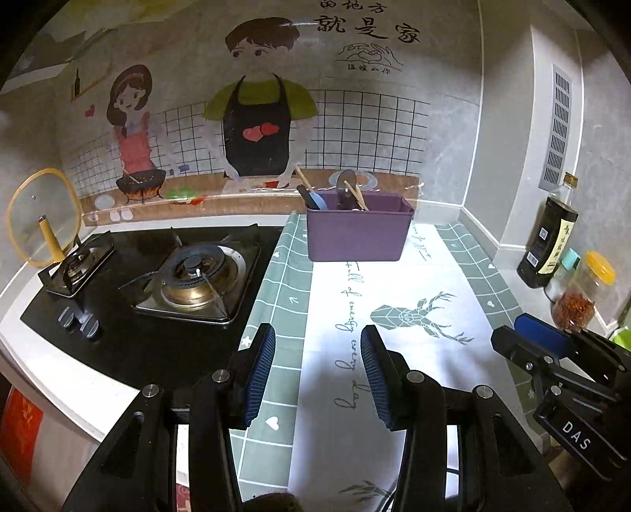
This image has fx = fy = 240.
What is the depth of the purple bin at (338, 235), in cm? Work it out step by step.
Actual size ≈ 18.0 cm
Edges: (307, 225), (409, 225)
Size in pixels = 409 - 307 = 102 px
Depth = focal length × actual size / size in pixels = 240 × 18.0 / 102 = 42.4 cm
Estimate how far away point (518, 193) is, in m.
0.343
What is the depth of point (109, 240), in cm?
47.1
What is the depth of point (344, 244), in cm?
42.6
